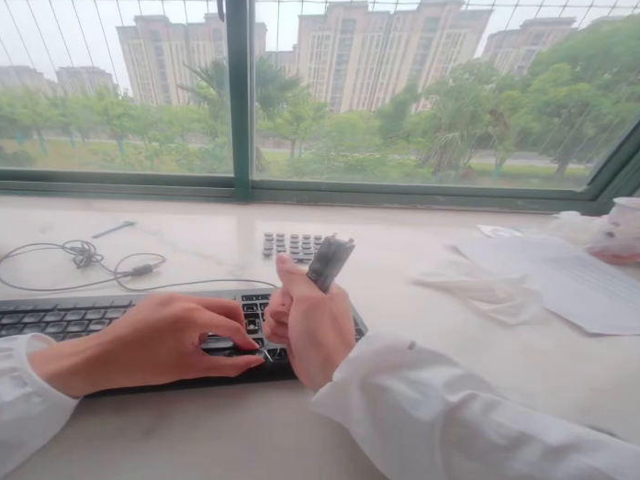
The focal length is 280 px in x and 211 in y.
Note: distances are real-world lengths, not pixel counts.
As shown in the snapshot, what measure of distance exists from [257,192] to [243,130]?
0.20 meters

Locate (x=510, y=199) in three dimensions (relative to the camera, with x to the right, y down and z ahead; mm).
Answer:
(510, -135, 904)

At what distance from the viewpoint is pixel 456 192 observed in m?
0.88

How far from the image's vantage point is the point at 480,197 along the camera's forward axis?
2.943 ft

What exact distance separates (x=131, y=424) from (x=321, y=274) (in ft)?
0.63

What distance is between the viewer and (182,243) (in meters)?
0.47

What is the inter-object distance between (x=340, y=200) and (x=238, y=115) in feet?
1.17

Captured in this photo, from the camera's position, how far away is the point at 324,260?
210 mm

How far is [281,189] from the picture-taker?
81.3 cm

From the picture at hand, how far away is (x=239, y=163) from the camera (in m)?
0.71

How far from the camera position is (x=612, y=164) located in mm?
858

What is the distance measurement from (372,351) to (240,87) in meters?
0.71

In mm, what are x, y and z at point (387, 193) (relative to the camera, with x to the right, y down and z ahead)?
(174, -160, 853)

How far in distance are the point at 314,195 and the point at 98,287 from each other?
2.020 ft

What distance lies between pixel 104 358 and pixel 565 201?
112.2cm

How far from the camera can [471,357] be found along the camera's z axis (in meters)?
0.28

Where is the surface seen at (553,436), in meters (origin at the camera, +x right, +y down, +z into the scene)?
(0.124, 0.138, 0.152)

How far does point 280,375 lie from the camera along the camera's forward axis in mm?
219
